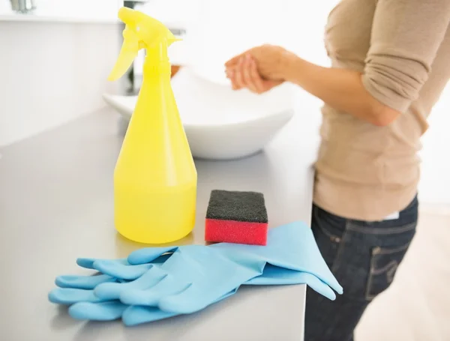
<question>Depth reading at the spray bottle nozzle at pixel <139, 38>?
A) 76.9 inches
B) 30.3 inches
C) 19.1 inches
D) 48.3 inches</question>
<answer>B</answer>
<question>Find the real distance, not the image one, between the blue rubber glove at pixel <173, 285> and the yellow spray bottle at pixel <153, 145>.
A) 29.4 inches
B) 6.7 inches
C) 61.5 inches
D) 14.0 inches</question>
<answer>B</answer>
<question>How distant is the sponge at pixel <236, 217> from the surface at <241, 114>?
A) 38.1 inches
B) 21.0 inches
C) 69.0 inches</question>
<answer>B</answer>
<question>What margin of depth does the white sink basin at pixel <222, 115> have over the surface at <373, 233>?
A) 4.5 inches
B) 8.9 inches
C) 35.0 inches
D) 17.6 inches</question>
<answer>B</answer>
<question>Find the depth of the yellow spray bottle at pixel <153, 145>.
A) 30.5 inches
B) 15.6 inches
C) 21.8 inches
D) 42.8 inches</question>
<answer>A</answer>
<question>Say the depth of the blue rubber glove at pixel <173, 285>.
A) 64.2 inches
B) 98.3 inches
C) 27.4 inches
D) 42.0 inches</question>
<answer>C</answer>
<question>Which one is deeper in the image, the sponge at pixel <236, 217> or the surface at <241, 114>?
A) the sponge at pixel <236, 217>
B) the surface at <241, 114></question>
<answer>B</answer>
